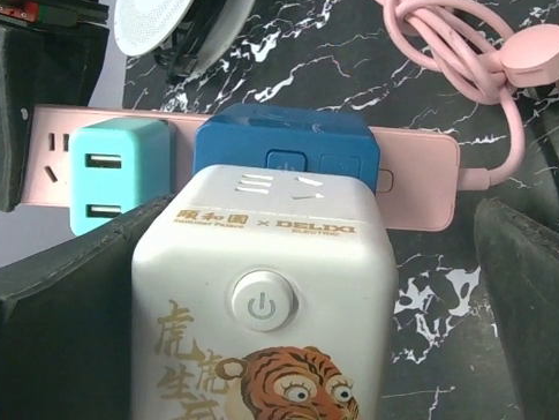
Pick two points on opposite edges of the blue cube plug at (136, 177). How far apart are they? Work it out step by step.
True span ≈ 3.5 cm
Opposite edges: (70, 177), (172, 177)
Apparent span = 172 - 70 = 102 px
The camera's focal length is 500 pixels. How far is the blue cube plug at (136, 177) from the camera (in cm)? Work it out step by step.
Depth = focal length * true span / apparent span = 500 * 3.5 / 102 = 17.2 cm
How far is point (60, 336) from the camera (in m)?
0.085
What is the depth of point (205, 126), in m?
0.154
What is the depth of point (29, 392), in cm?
7.7
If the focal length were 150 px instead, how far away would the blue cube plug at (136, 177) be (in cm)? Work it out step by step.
Depth = focal length * true span / apparent span = 150 * 3.5 / 102 = 5.1 cm
